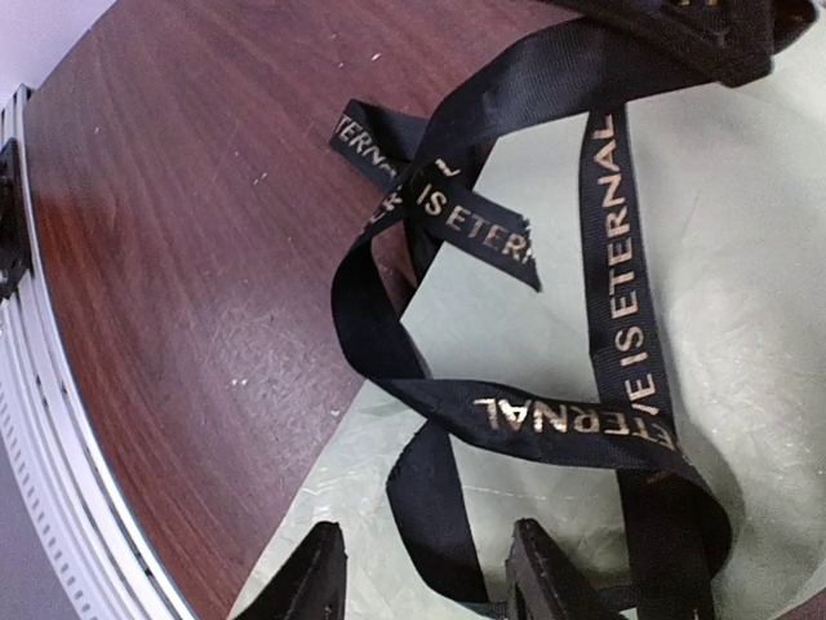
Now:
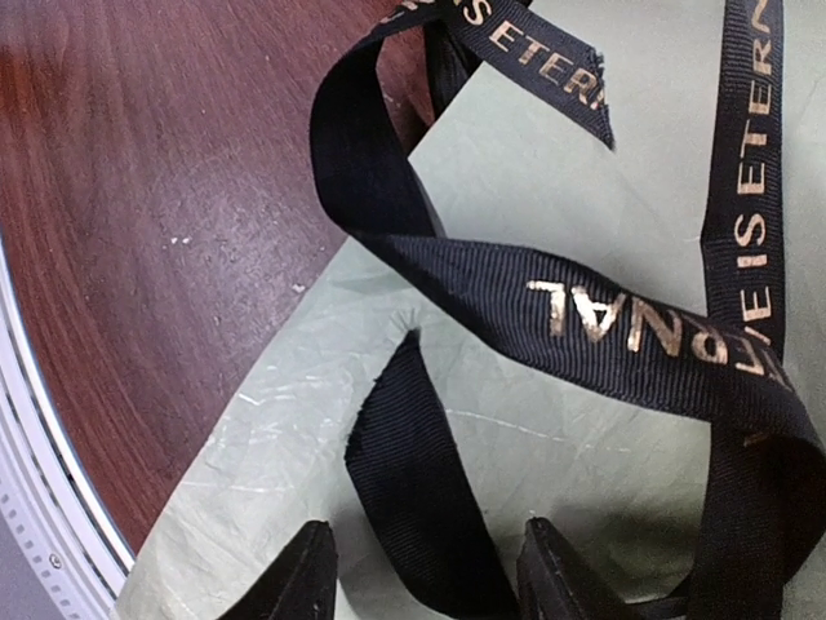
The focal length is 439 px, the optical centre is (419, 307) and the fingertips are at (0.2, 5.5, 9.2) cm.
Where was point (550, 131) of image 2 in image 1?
[494, 285]
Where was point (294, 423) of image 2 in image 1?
[343, 503]
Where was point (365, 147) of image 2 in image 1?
[371, 315]
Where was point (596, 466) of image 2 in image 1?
[553, 511]
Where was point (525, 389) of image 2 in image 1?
[492, 465]
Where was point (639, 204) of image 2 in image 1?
[562, 329]
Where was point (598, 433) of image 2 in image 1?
[548, 488]
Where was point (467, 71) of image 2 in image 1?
[435, 247]
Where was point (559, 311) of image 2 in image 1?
[493, 415]
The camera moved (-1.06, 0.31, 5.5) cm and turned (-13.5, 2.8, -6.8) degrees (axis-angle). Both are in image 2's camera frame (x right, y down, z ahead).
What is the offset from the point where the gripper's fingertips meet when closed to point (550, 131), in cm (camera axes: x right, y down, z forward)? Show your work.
Match in image 1: (494, 285)
Lens distortion: too large to triangulate
Depth by eye ≈ 10.6 cm
Right of the camera ≈ 3.5 cm
Down from the camera ≈ -4.7 cm
Offset = (right, down, depth) − fingertips = (3.5, -4.7, 10.6) − (0.2, 5.5, 9.2) = (3.3, -10.2, 1.4) cm
Between the fingers? no
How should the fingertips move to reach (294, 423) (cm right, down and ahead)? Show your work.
Match in image 1: (343, 503)
Lens distortion: too large to triangulate
Depth by eye ≈ 9.9 cm
Right of the camera ≈ -3.0 cm
Down from the camera ≈ 2.7 cm
Offset = (right, down, depth) − fingertips = (-3.0, 2.7, 9.9) − (0.2, 5.5, 9.2) = (-3.2, -2.8, 0.7) cm
Between the fingers? no
